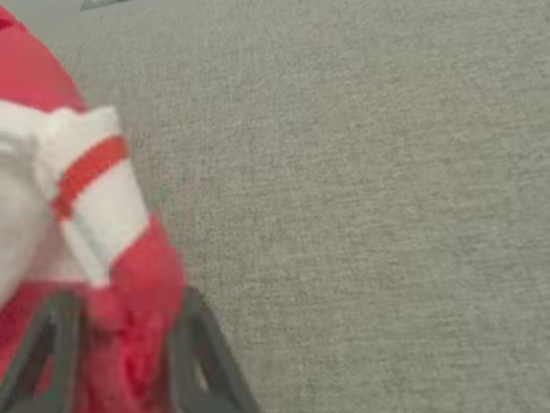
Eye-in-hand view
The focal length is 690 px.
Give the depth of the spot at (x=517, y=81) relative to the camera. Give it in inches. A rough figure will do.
9in.

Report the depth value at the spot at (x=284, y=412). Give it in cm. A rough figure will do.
14cm.

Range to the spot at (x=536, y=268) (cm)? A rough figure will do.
16cm.

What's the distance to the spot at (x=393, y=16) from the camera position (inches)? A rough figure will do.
10in.

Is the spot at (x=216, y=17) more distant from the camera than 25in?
No.

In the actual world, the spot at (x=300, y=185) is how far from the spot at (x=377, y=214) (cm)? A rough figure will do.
2cm.

